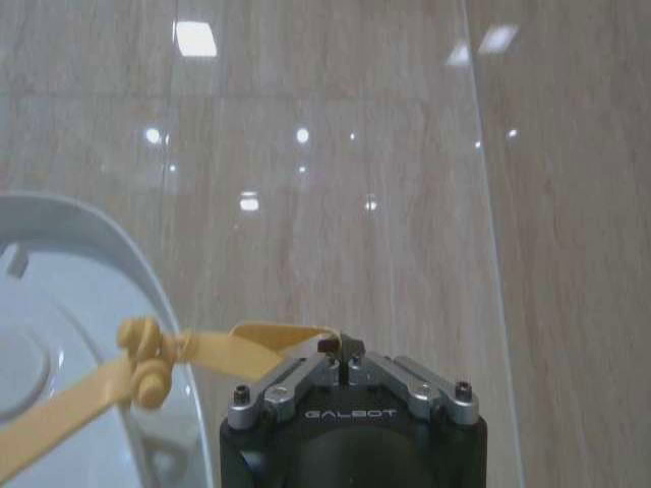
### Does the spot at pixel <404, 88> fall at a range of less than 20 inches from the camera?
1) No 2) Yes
1

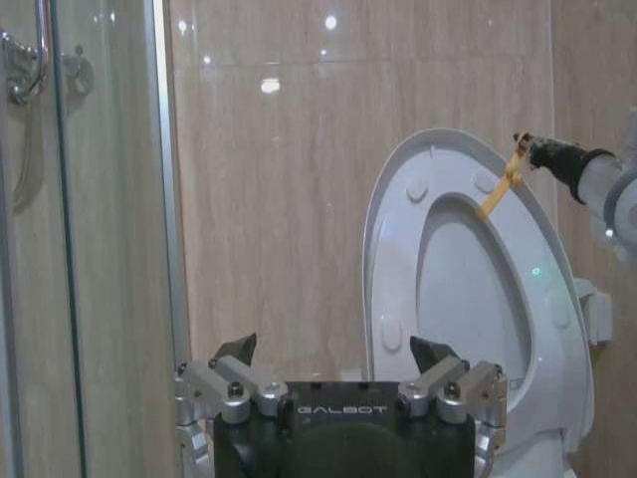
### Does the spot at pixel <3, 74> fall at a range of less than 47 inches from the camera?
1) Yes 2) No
1

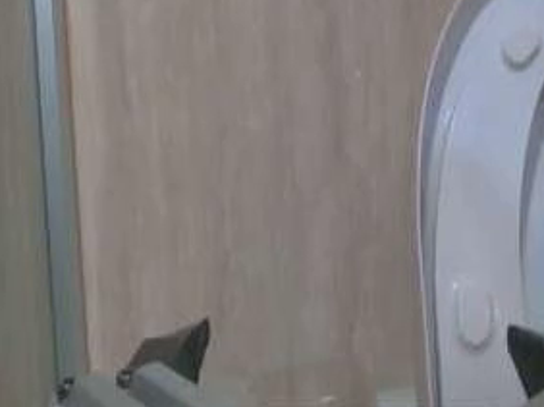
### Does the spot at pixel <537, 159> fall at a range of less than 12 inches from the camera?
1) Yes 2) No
2

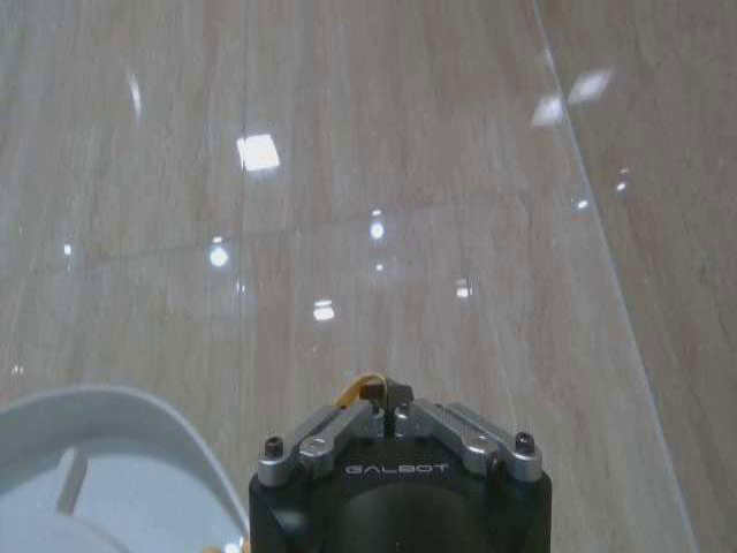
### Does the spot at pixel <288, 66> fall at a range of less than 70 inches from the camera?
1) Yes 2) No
1

